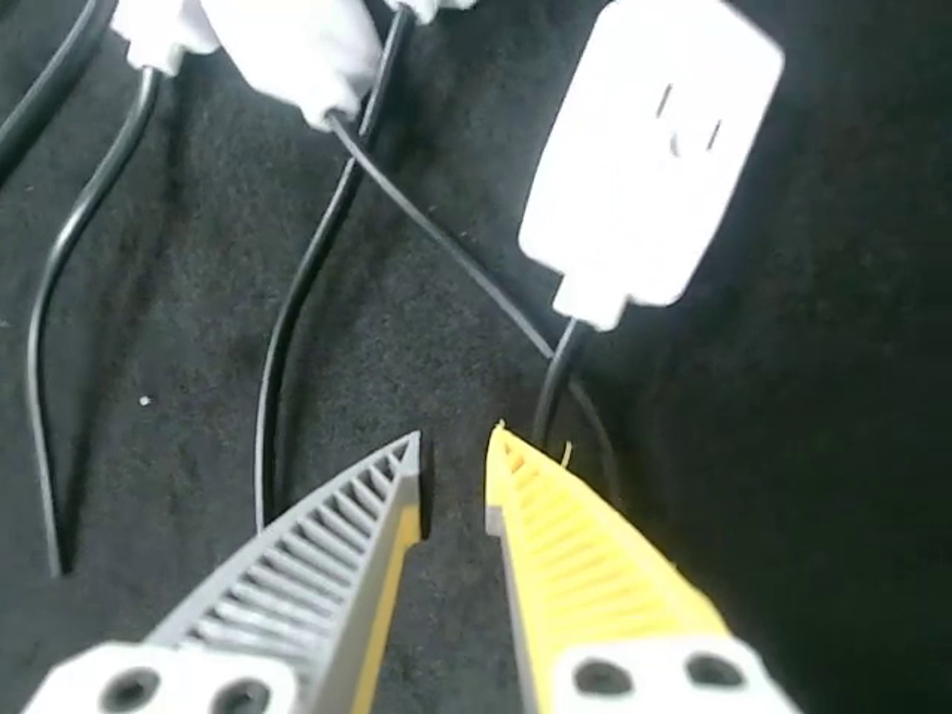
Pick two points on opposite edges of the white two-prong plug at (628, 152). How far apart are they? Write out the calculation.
True size ~ 3.3 cm
Edge pixels: (556, 123), (731, 194)
Size in pixels = sqrt((731 - 556)**2 + (194 - 123)**2) = 189 px
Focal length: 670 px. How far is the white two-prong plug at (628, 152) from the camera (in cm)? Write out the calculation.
Depth = focal length * true size / size in pixels = 670 * 3.3 / 189 = 11.7 cm
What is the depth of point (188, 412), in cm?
16.5
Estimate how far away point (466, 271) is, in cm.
14.6
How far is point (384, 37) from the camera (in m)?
0.152
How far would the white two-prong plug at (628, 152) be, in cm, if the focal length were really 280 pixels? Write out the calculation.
Depth = focal length * true size / size in pixels = 280 * 3.3 / 189 = 4.9 cm
